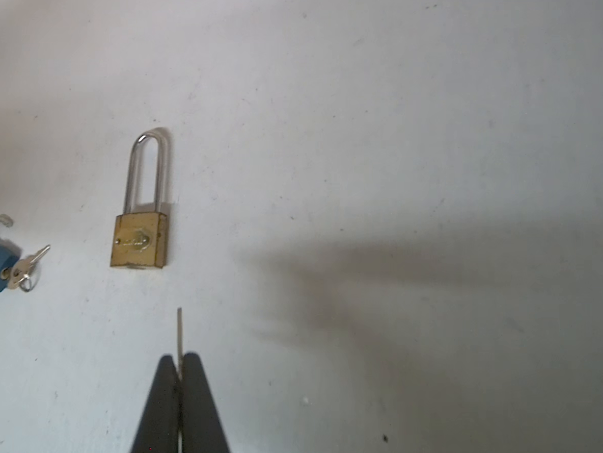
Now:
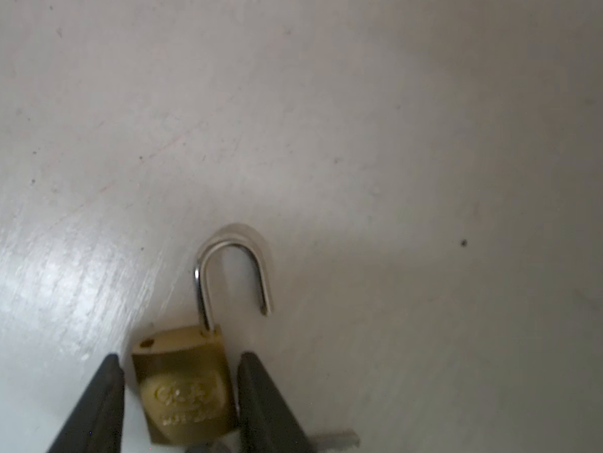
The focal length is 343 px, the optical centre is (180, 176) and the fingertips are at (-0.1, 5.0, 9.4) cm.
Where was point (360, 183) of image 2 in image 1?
[293, 396]
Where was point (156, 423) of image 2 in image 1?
out of view
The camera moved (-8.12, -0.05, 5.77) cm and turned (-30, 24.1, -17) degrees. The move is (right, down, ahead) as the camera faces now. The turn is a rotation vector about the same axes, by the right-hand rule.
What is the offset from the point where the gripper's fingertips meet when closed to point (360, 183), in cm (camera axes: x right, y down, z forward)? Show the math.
In image 1: (293, 396)
Lens distortion: small
Corrected for the turn = (293, 396) rotated by (30, -24.1, 17) degrees = (105, 190)
Disparity in x = 105 − 360 = -255 px
Pixels from centre = 105 − 180 = -75 px
Depth = (focal length × move right − pixels from centre × move ahead) / disparity = (343 × (-8.12) − (-75) × 5.77) / (-255) = (-2785.16 − (-432.75)) / (-255) = -2352.41 / (-255) = 9.2 cm
Right of the camera = (x − centre x) × depth / focal length = (360 − 180) × 9.2 / 343 = 4.8 cm
Down from the camera = (y − centre y) × depth / focal length = (183 − 176) × 9.2 / 343 = 0.2 cm
Offset = (right, down, depth) − fingertips = (4.8, 0.2, 9.2) − (-0.1, 5.0, 9.4) = (4.9, -4.8, -0.2) cm
Would the fingertips close on that exact spot? no
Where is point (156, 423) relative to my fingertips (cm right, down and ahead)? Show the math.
In image 1: out of view, so can't triangulate
Depth by eye ≈ 8.7 cm
Right of the camera ≈ -0.6 cm
Down from the camera ≈ 5.9 cm
Offset = (right, down, depth) − fingertips = (-0.6, 5.9, 8.7) − (-0.1, 5.0, 9.4) = (-0.5, 0.9, -0.7) cm
Would the fingertips close on that exact spot? yes
